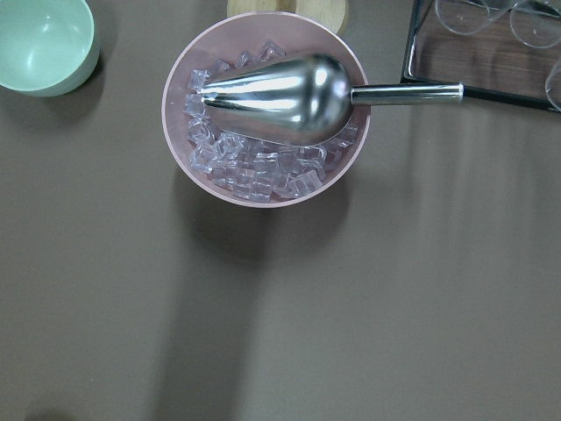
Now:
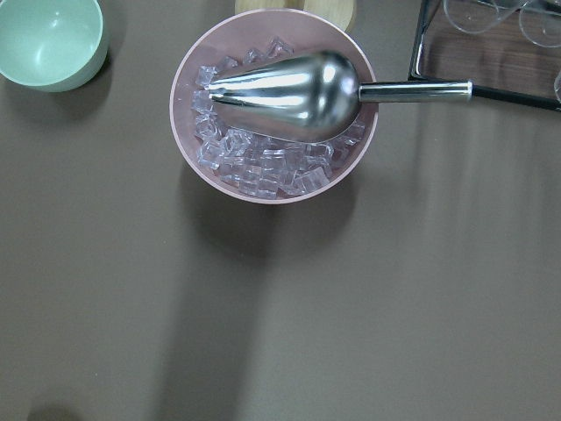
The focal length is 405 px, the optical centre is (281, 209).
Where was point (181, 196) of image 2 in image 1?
[175, 200]
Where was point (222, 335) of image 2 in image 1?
[217, 339]
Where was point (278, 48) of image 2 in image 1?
[270, 51]
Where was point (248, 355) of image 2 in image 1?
[244, 358]
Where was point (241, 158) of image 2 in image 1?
[234, 161]
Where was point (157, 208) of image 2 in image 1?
[151, 212]
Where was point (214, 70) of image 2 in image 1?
[206, 74]
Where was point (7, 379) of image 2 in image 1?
[2, 386]
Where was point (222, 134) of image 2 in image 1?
[215, 138]
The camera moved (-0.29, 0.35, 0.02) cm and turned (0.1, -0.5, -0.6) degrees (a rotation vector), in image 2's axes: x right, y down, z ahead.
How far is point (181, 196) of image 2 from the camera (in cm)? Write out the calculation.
Match in image 1: (175, 200)
Lens distortion: small
Corrected for the turn = (175, 200) rotated by (-0.1, 0.5, 0.6) degrees = (179, 200)
Shift in y = 200 − 196 = 4 px, too small to triangulate
Depth ≈ 46.6 cm
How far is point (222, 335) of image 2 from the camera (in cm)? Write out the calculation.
Match in image 1: (217, 339)
Lens distortion: small
Corrected for the turn = (217, 339) rotated by (-0.1, 0.5, 0.6) degrees = (219, 339)
Shift in y = 339 − 335 = 4 px, too small to triangulate
Depth ≈ 43.5 cm
